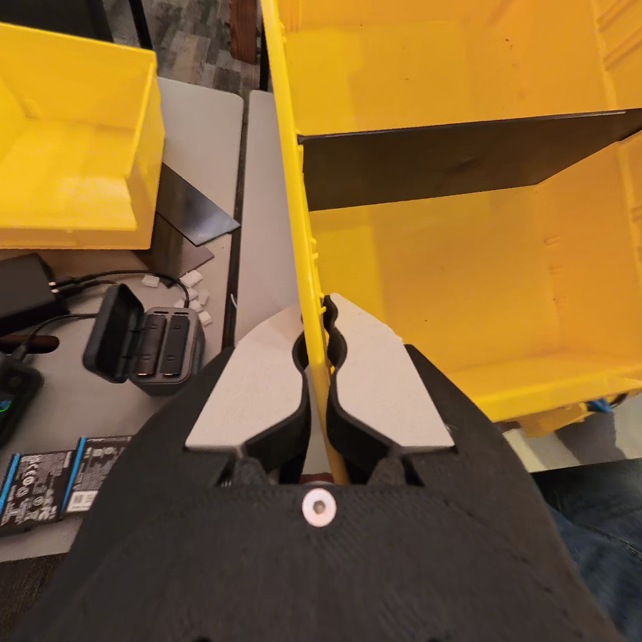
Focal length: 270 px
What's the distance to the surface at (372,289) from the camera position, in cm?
18.9cm.

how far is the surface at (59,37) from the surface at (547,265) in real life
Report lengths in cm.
61.7cm.

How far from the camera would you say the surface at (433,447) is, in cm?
6.3cm.

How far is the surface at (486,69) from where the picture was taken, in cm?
20.1cm.

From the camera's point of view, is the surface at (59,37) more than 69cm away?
Nope.

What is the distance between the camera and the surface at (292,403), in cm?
7.3cm.

